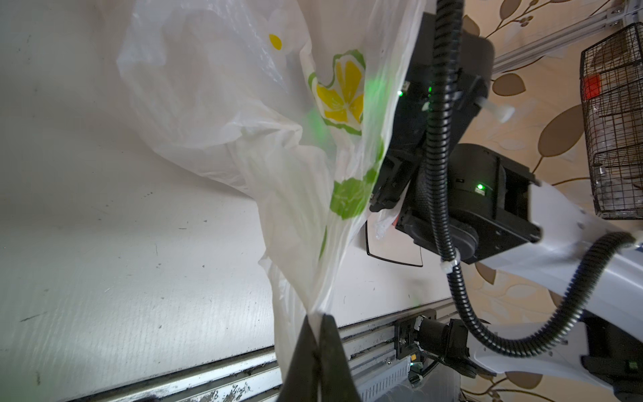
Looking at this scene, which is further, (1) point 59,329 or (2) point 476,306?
(2) point 476,306

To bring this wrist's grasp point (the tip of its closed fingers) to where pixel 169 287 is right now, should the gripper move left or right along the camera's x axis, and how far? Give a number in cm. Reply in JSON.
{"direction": "left", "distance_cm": 14.3}

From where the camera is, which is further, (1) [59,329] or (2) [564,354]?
(2) [564,354]

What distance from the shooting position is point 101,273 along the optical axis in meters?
0.182

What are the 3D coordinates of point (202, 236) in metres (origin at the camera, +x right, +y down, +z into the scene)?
(-0.124, 0.035, 0.234)

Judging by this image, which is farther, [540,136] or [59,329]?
[540,136]

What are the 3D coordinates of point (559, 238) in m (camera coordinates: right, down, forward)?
(0.175, 0.025, 0.162)

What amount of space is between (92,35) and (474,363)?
0.663m

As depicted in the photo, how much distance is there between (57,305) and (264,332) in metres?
0.184

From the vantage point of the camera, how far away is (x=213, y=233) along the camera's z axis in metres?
0.242

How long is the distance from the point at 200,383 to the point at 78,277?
5.70 inches

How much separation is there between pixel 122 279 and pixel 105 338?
0.141 feet

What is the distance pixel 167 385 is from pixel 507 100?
1.033 metres

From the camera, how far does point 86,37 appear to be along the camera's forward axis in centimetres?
18.4

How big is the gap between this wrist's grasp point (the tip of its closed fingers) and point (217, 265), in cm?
18.6

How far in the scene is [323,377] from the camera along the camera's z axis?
66 mm

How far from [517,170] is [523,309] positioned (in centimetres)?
69.0

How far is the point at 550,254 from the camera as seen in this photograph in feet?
0.534

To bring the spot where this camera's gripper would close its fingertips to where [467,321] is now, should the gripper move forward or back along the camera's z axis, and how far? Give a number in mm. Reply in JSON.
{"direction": "forward", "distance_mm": 40}

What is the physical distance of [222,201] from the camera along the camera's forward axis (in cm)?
25.0

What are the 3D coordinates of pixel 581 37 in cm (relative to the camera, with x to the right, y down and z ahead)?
(72.6, -42.4, 61.9)

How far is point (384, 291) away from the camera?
452 millimetres

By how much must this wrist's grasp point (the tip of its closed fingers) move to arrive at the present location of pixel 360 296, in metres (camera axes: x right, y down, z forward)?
(0.072, 0.110, 0.305)

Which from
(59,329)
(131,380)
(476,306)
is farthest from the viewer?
(476,306)

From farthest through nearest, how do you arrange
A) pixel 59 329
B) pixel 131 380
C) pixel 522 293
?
pixel 522 293
pixel 131 380
pixel 59 329

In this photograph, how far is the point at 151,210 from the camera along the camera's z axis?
207mm

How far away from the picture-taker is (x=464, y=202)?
6.25 inches
